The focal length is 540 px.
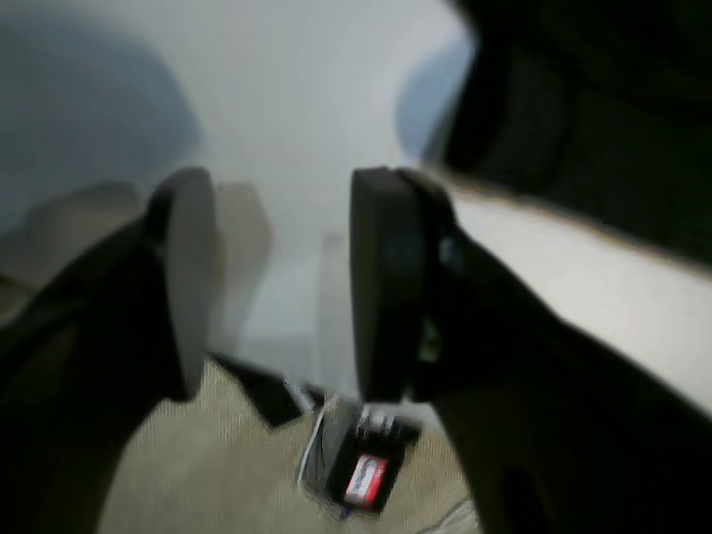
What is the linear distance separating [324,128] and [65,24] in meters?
0.077

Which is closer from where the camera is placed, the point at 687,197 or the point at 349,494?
the point at 687,197

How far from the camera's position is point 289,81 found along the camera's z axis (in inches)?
6.00

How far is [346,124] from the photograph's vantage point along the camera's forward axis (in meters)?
0.158

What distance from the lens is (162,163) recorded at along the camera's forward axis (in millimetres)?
149

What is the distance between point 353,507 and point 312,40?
34.55 inches

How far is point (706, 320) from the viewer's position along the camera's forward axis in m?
0.193

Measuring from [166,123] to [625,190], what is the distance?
141mm

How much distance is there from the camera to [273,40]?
0.490 ft

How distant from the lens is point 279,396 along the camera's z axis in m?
0.920

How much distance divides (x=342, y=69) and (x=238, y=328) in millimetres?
82

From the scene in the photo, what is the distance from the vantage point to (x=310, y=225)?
0.161m

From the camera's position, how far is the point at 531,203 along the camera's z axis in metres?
0.173

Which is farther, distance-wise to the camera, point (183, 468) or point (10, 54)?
point (183, 468)

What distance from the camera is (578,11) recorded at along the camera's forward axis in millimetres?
164

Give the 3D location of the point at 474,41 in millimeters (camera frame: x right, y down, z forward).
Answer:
(34, -66, 160)

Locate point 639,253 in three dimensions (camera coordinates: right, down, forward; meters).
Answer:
(0.089, -0.005, 0.183)

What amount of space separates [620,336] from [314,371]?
0.100 m

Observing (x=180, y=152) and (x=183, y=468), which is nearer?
(x=180, y=152)

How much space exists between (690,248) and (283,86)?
0.139 m

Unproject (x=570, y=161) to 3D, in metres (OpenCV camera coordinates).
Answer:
(0.064, -0.032, 0.173)
